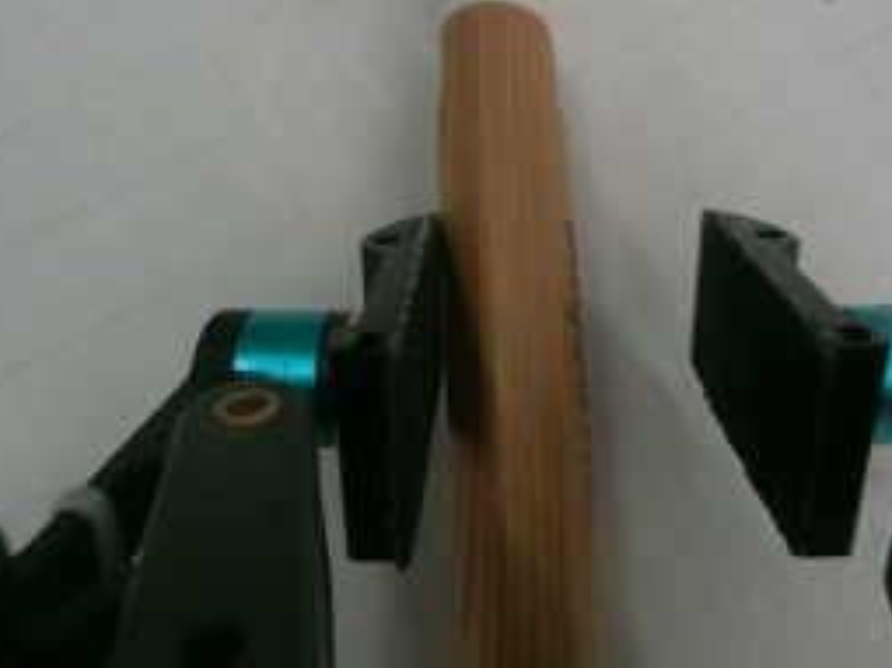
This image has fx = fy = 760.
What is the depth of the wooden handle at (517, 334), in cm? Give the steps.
Physical span ≈ 1.4 cm
Endpoints: (448, 339), (578, 331)
Span in pixels = √((578 − 448)² + (339 − 331)²) = 130 px
Distance from the camera = focal length × physical span ÷ span in pixels = 760 × 1.4 ÷ 130 = 8.2 cm
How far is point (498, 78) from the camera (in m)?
0.095
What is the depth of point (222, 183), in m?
0.122
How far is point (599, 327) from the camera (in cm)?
11.4
